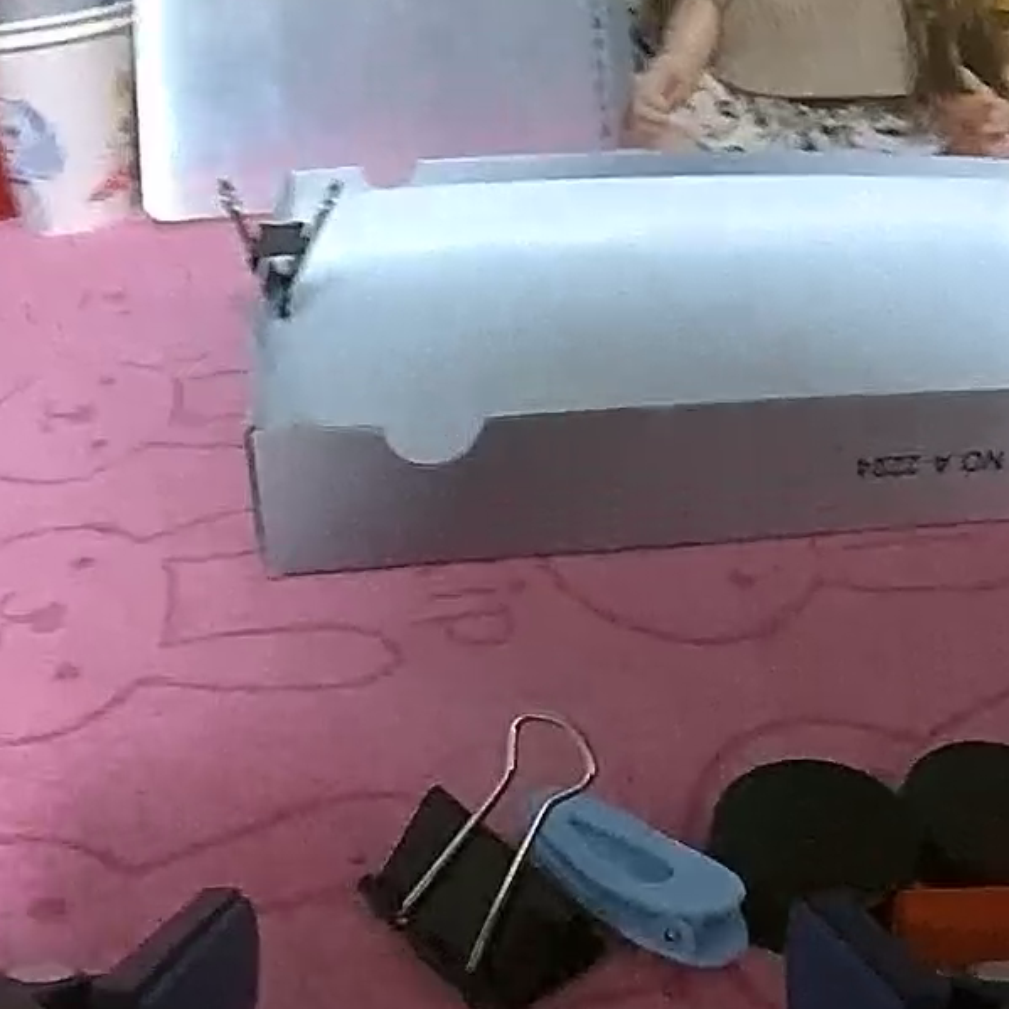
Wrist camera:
How much does the blue clip at (666, 896) measure along its longest side? Measure in cm. Answer in a sentence. The object referred to as the blue clip at (666, 896) is roughly 3 cm long.
How far back from the lens is the blue clip at (666, 896)? Measure in cm. Answer in a sentence. The blue clip at (666, 896) appears at a camera distance of 17 cm.
Compare the depth of the grey cardboard tray and the black binder clip at (477, 912). Which is farther? Answer in a sentence. Looking at the grey cardboard tray and the black binder clip at (477, 912), the one further back is the grey cardboard tray.
Please determine how far apart the grey cardboard tray at (516, 356) and the black binder clip at (477, 912) are. Measure in cm. Answer in a sentence. The distance from the grey cardboard tray at (516, 356) to the black binder clip at (477, 912) is 21 cm.
